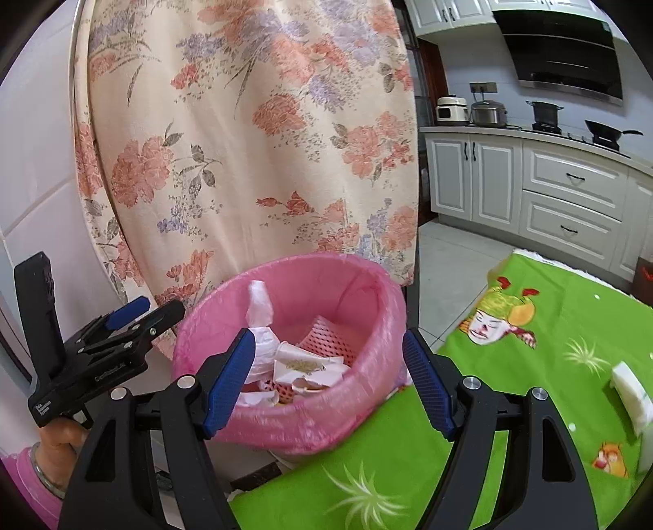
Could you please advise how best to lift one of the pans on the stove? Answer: Grasp it by its handle
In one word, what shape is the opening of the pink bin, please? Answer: Round
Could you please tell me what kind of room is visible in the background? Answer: A kitchen
Give me the depth of the spot at pixel [296, 85]. Answer in centimeters. A rough figure will do. Answer: 32 cm.
